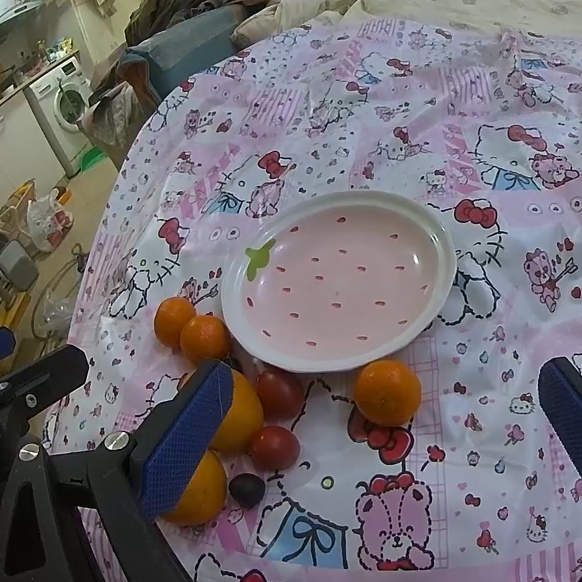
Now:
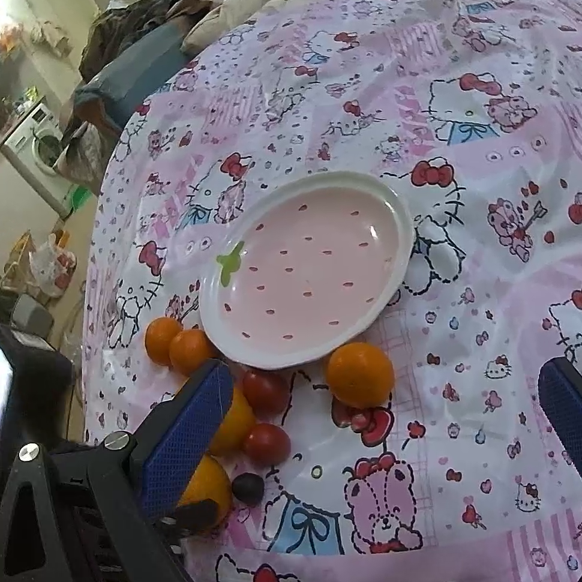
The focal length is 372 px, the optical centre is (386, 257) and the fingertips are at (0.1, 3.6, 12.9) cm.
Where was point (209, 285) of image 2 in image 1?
[234, 275]
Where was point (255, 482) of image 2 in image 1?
[256, 485]
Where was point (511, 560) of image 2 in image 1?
out of view
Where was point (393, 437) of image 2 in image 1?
[413, 458]
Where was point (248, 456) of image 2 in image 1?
[250, 458]
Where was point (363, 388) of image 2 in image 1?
[392, 406]
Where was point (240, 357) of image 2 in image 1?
[260, 354]
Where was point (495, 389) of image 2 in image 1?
[519, 423]
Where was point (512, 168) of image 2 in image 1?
[551, 223]
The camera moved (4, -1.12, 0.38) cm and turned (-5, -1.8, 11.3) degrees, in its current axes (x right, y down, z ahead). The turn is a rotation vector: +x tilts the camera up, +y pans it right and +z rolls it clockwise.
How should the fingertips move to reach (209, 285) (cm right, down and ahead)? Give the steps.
In image 1: (234, 275)
Lens distortion: too large to triangulate
Depth by eye ≈ 31.3 cm
Right of the camera ≈ -16.2 cm
Down from the camera ≈ 2.6 cm
From the fingertips = (right, down, depth) - fingertips = (-16.2, 2.6, 31.3) - (0.1, 3.6, 12.9) = (-16.3, -1.0, 18.4) cm
Is that point where the fingertips would close? no
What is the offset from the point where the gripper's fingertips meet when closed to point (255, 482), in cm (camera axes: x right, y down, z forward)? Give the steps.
In image 1: (256, 485)
Lens distortion: too large to triangulate
Depth by eye ≈ 20.4 cm
Right of the camera ≈ -8.8 cm
Down from the camera ≈ 15.1 cm
From the fingertips = (right, down, depth) - fingertips = (-8.8, 15.1, 20.4) - (0.1, 3.6, 12.9) = (-8.9, 11.5, 7.5) cm
Is that point where the fingertips would close? no
